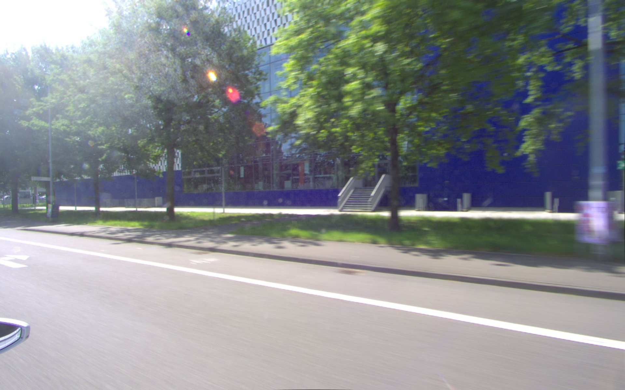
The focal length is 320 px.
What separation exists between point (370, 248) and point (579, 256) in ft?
15.7

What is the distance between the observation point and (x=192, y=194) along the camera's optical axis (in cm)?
4210

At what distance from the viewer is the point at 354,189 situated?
27552mm

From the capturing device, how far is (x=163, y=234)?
525 inches

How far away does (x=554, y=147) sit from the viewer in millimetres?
21609

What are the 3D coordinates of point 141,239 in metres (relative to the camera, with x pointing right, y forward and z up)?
(-6.47, 12.05, -1.41)

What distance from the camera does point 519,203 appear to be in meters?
22.7

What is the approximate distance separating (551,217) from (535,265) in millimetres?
12982

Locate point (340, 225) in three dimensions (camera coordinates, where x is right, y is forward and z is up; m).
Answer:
(1.38, 15.65, -1.16)

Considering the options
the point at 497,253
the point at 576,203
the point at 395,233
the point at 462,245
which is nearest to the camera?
the point at 497,253

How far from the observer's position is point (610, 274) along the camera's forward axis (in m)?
5.91

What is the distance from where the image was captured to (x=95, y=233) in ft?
46.6

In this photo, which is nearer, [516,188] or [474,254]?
[474,254]

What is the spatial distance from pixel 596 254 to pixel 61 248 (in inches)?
592

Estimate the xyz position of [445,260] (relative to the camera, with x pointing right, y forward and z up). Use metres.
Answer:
(3.10, 7.48, -1.34)

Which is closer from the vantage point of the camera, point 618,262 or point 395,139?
point 618,262

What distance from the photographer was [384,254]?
831 cm

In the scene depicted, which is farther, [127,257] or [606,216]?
[127,257]

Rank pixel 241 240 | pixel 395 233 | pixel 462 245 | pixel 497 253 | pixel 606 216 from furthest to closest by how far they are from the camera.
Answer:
pixel 395 233 → pixel 241 240 → pixel 462 245 → pixel 497 253 → pixel 606 216

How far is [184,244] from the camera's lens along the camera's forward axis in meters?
10.7

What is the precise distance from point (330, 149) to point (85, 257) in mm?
10083

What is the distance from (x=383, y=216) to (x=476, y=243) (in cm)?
1058

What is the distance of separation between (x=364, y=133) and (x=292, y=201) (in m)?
18.8
